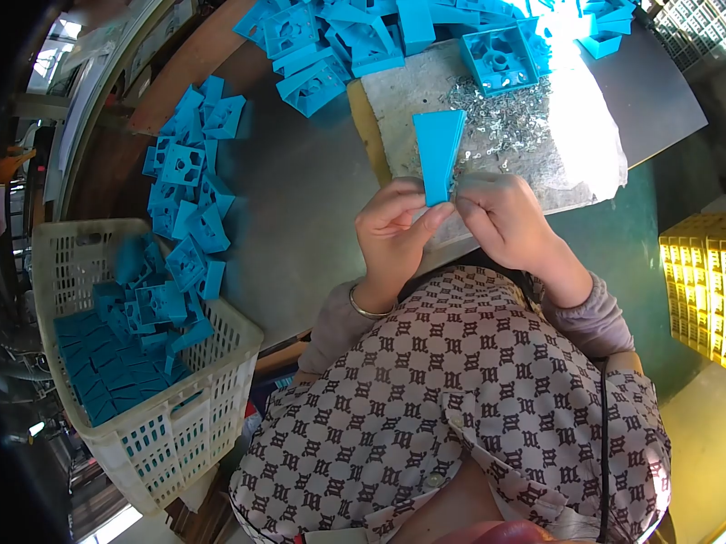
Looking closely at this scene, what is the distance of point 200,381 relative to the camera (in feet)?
1.12

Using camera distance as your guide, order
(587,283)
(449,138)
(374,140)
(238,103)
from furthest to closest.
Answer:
(238,103) → (374,140) → (587,283) → (449,138)

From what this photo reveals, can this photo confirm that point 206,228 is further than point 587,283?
Yes

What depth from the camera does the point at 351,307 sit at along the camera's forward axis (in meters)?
0.32

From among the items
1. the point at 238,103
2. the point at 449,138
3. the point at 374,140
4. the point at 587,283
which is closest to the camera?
the point at 449,138

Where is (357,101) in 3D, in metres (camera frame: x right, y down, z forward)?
(-0.017, -0.257, 0.368)

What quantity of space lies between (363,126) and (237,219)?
306 mm

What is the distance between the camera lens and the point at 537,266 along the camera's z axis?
8.73 inches

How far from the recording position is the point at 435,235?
0.37m

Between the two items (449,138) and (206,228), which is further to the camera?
(206,228)

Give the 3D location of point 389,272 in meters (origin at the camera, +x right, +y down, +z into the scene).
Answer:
(0.026, 0.001, 0.277)

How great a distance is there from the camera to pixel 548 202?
1.033ft

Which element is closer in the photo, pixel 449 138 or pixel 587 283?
pixel 449 138

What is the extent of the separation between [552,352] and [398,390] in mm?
142

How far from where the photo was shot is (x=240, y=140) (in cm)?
49.2

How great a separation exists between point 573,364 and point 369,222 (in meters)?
0.23

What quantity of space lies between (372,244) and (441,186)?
86 mm

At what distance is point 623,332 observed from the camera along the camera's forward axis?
0.710ft

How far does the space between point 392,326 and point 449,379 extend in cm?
7.9

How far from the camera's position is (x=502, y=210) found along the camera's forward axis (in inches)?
8.03

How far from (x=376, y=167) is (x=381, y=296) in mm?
189

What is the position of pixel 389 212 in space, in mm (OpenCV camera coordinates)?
(24, -55, 255)

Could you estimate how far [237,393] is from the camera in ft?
1.62
